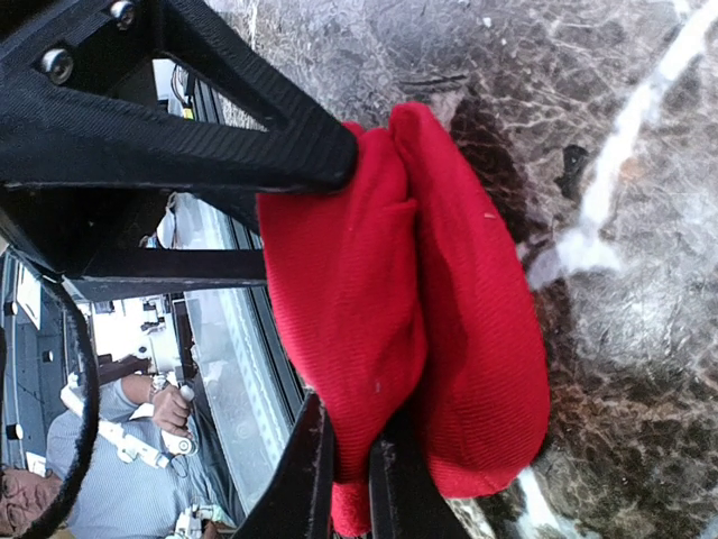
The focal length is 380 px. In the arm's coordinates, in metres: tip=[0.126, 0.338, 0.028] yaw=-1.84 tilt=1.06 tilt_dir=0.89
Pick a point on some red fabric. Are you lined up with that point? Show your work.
Red fabric: pixel (402, 302)
Going straight down, the gripper lands at: (427, 381)
Error right in the image ~ 0.009 m, ignoring height (the point only appears left of the landing spot because of the viewpoint)
Error up in the image ~ 0.025 m
Image right, in the arm's axes = (cos(yaw), sin(yaw)) = (cos(-1.84), sin(-1.84)) = (-0.266, -0.964)
Image up, in the arm's axes = (-sin(yaw), cos(yaw)) = (0.964, -0.266)
Move = error right * image right + error up * image up = 0.009 * (-0.266, -0.964) + 0.025 * (0.964, -0.266) = (0.022, -0.015) m
Goal = tip + move = (0.126, 0.338) + (0.022, -0.015) = (0.148, 0.323) m
Distance to move = sqrt(0.022**2 + (-0.015)**2) = 0.027 m
Lined up (within 0.02 m)? 0.027 >= 0.02, so no
